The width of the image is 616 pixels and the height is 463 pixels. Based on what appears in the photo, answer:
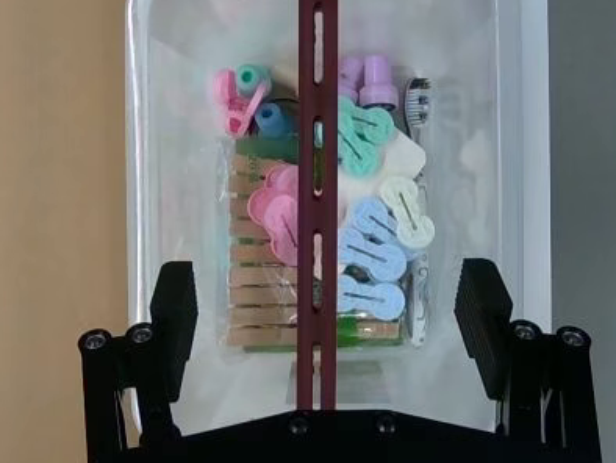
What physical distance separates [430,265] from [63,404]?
1.078 ft

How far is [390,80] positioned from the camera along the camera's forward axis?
0.442 m

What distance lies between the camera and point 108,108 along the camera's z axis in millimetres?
498

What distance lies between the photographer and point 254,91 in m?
0.425

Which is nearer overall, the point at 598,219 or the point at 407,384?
the point at 407,384

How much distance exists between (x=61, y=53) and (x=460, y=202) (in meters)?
0.342

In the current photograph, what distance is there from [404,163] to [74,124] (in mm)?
274

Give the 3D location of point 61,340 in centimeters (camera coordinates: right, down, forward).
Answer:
(-20.8, 9.2, 51.2)

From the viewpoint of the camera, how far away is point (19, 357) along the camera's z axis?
0.515 m

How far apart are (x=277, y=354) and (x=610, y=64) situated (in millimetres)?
770

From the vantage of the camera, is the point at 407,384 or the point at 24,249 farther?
the point at 24,249

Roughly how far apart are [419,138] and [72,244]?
29.5 cm

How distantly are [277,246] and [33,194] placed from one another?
0.235 meters

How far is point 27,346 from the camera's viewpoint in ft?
1.686

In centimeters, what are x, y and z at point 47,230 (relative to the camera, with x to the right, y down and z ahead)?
(-21.9, -0.1, 50.7)

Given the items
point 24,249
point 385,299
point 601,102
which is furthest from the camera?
point 601,102

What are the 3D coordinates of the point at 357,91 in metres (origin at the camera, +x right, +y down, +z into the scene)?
(0.035, -0.101, 0.441)

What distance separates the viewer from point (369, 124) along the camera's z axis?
1.379ft

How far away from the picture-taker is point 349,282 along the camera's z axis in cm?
40.9

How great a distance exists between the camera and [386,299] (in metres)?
0.412

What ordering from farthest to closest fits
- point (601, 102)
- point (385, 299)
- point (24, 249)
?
point (601, 102) → point (24, 249) → point (385, 299)

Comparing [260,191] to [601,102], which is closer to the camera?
[260,191]

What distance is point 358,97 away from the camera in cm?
43.9
